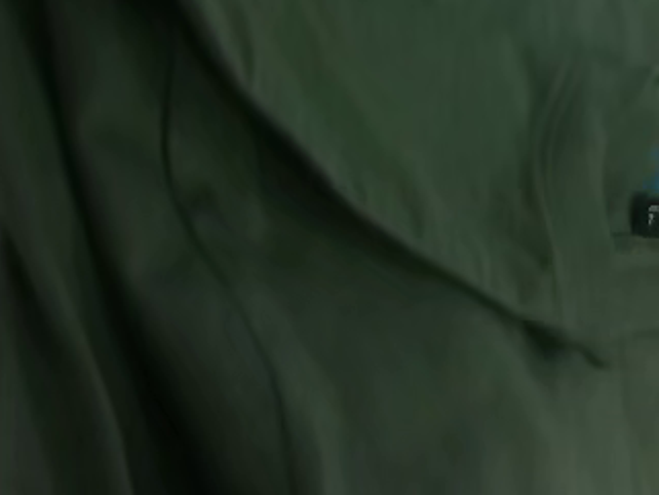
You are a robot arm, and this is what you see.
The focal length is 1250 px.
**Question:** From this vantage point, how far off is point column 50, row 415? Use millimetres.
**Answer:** The camera is 221 mm from point column 50, row 415.

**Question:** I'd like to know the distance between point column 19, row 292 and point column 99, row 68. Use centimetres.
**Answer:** ~4.6 cm

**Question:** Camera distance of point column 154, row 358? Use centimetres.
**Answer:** Around 23.2 cm.

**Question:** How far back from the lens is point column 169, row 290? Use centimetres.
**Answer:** About 23.3 cm.

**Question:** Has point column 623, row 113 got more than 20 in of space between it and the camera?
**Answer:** No

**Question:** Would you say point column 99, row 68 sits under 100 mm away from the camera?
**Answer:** No

